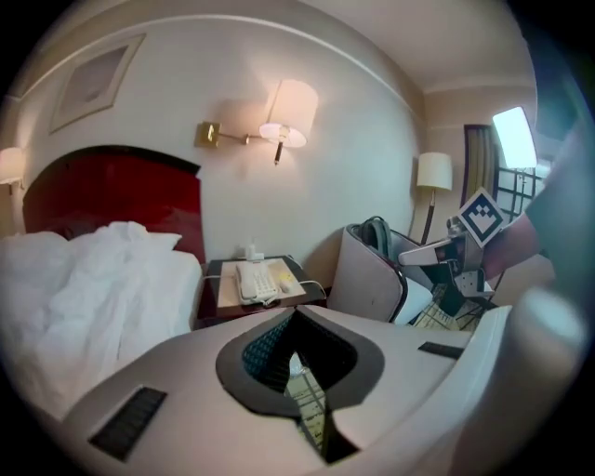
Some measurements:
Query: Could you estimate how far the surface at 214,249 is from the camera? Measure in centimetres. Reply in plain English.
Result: Seen from the camera, the surface at 214,249 lies at a depth of 76.1 cm.
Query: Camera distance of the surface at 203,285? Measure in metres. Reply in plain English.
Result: The z-distance from the camera to the surface at 203,285 is 0.541 m.
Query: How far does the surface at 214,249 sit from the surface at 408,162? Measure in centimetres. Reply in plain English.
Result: The actual distance between the surface at 408,162 and the surface at 214,249 is close to 209.4 cm.
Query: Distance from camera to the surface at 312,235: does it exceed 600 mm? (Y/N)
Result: Y.
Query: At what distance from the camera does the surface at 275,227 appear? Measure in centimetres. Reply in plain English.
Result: The surface at 275,227 has a depth from the camera of 87.5 cm.
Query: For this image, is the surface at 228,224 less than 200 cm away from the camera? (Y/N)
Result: Y.
